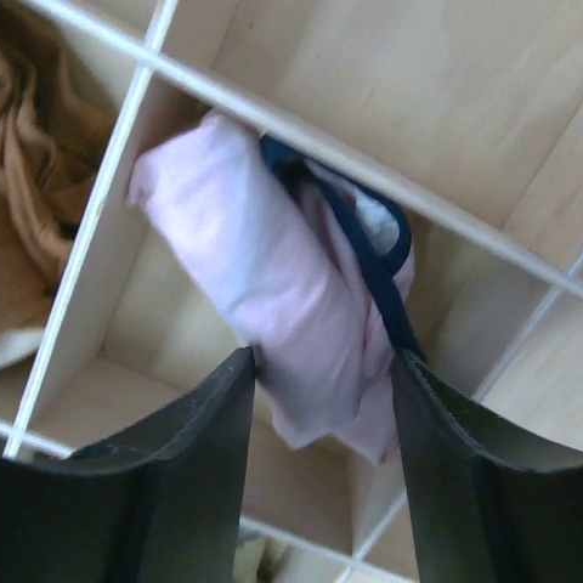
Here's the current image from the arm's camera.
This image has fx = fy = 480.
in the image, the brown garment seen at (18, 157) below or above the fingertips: above
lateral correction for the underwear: left
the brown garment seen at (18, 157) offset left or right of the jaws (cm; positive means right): -8
